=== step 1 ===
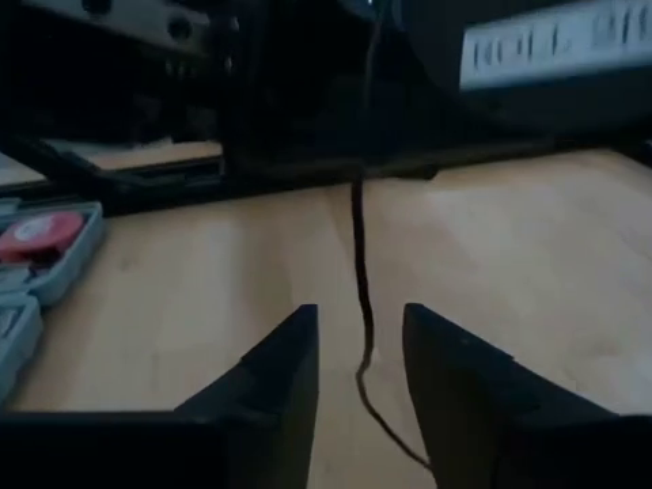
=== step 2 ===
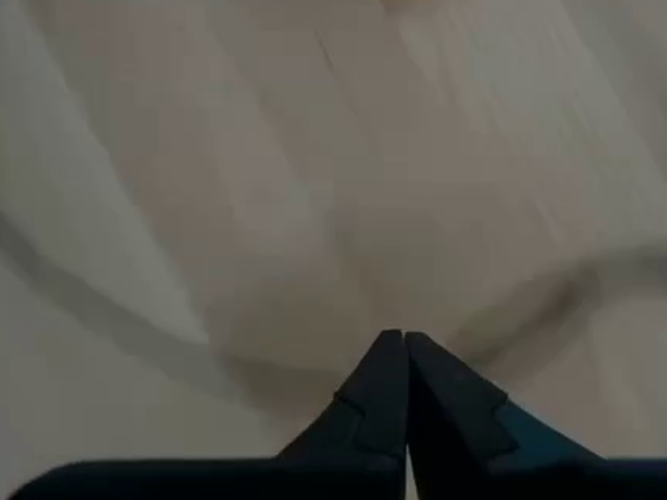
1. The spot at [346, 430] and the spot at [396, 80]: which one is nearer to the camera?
the spot at [346, 430]
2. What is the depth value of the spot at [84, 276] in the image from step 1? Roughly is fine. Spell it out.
three hundred forty-two millimetres
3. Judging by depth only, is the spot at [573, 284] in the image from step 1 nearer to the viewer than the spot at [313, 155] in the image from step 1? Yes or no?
no
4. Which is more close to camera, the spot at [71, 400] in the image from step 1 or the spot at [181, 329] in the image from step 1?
the spot at [71, 400] in the image from step 1
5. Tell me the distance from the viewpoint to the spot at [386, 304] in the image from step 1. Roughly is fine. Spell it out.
two hundred eighty-four millimetres
